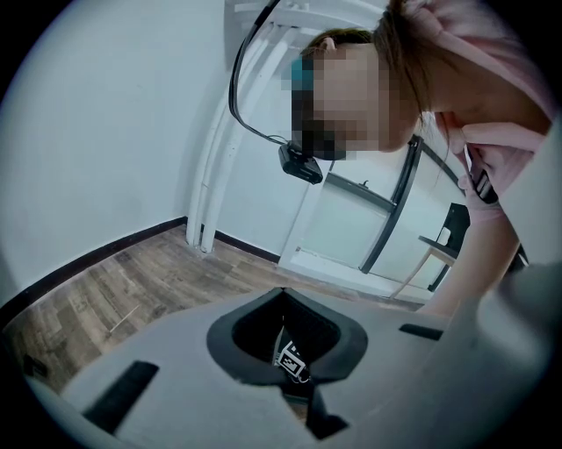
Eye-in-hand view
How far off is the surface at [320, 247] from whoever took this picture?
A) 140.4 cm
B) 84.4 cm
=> A) 140.4 cm
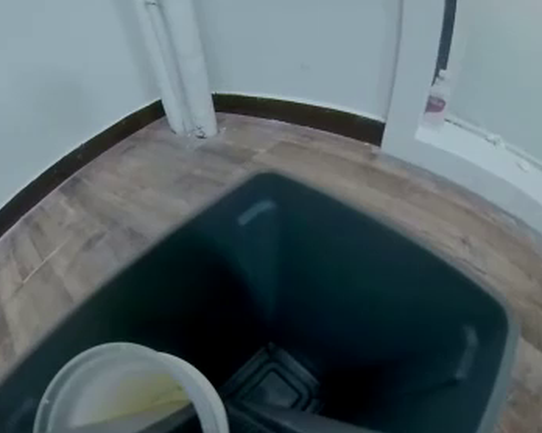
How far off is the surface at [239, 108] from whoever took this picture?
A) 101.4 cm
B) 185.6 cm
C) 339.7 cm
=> A) 101.4 cm
